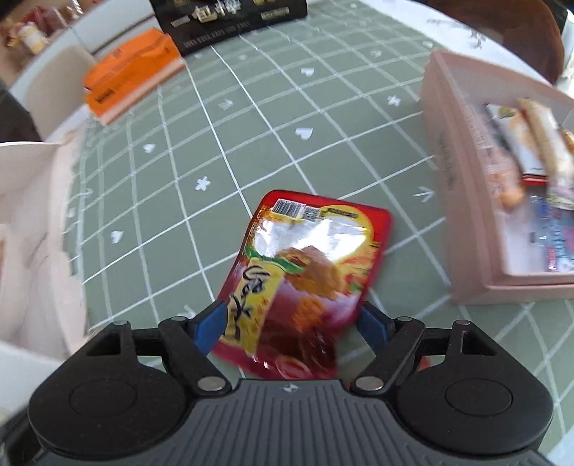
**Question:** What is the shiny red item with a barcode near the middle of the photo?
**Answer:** It is a glossy sealed packet, probably of a snack or other food.

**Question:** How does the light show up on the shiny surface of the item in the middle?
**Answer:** It shows up as bright, glossy reflections on the wrapper.

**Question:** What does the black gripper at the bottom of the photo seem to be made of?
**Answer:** It seems to be made of black plastic.

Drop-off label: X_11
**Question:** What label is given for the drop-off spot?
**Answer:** The drop-off label is X_11.

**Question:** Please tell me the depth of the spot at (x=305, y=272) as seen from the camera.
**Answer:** Roughly 0.131 meters.

